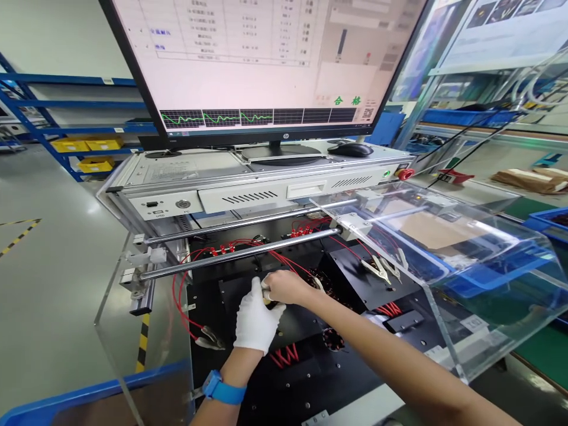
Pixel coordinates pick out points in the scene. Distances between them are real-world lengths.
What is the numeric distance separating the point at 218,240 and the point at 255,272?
0.25 meters

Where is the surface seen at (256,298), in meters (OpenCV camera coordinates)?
(-0.052, 0.217, 0.345)

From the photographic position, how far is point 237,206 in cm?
36.2

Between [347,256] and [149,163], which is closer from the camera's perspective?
[149,163]

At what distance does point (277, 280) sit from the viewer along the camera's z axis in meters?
0.34

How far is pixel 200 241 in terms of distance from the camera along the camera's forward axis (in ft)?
2.29

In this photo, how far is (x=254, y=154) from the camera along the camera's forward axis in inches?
17.57

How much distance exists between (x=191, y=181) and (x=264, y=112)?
23.4 cm

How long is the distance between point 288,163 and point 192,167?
0.680 feet

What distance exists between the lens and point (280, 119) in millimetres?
396

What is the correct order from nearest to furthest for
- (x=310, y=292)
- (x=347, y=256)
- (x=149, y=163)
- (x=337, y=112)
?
(x=310, y=292) → (x=149, y=163) → (x=337, y=112) → (x=347, y=256)

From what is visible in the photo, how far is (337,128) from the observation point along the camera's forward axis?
0.47 m

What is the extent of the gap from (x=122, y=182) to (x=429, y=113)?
117.0cm

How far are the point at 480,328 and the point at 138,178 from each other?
2.933 ft

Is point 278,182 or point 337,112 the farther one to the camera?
point 337,112

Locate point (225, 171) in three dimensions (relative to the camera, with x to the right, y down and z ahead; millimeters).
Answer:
(-115, -105, 356)

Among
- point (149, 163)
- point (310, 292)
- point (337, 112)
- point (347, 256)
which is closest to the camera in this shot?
point (310, 292)

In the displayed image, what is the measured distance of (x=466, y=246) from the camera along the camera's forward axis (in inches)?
26.13

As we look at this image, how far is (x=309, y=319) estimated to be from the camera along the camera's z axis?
40.5 cm

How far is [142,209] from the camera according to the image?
0.30 m

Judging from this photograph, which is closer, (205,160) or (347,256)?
(205,160)

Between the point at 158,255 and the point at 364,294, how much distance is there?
1.560ft

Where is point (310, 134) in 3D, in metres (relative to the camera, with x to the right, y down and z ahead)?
(0.063, -0.251, 0.465)
